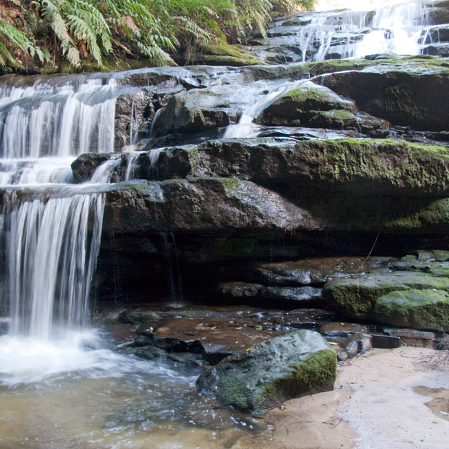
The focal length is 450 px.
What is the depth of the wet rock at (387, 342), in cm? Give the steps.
Opposite edges: (370, 341), (403, 342)
Actual size ≈ 31.4 cm
Size in pixels = √((403 − 370)² + (342 − 341)²) = 33 px
Depth = focal length × actual size / size in pixels = 450 × 31.4 / 33 = 428.2 cm
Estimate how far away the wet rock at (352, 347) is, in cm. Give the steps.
Opposite edges: (335, 349), (371, 342)
Actual size ≈ 35.3 cm
Size in pixels = √((371 − 335)² + (349 − 342)²) = 37 px
Depth = focal length × actual size / size in pixels = 450 × 35.3 / 37 = 429.3 cm
